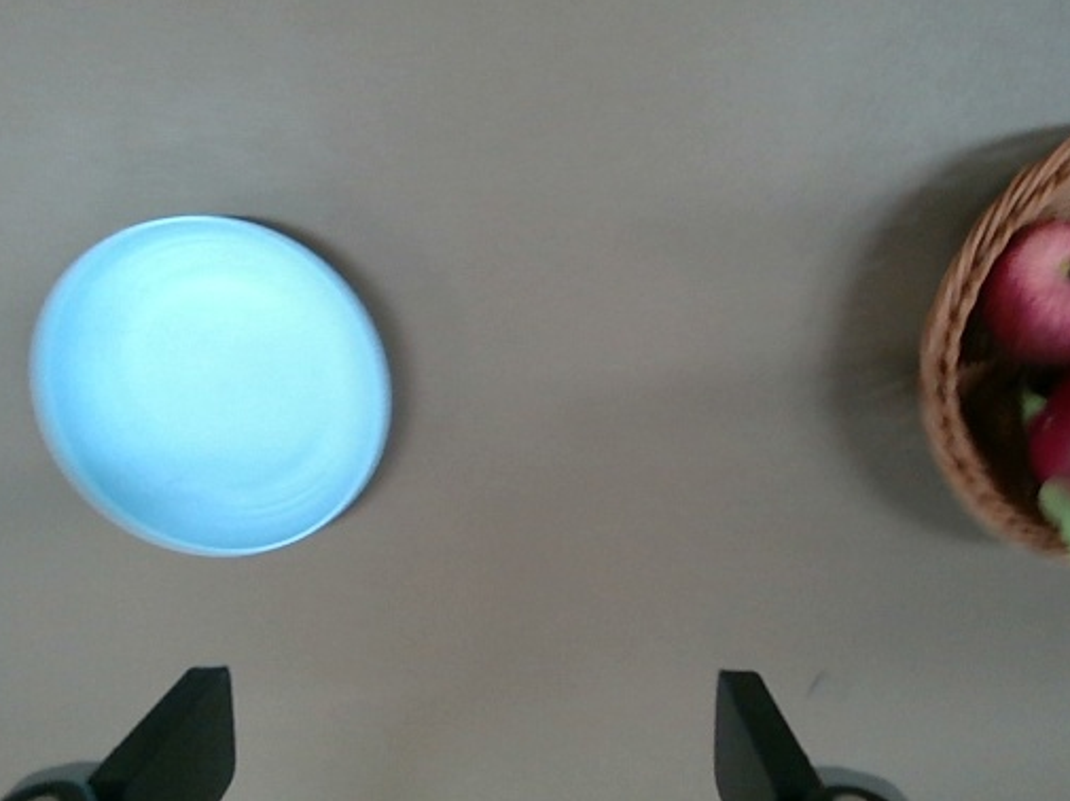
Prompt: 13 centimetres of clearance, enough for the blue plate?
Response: no

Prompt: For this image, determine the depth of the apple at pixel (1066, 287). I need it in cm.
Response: ~39.1 centimetres

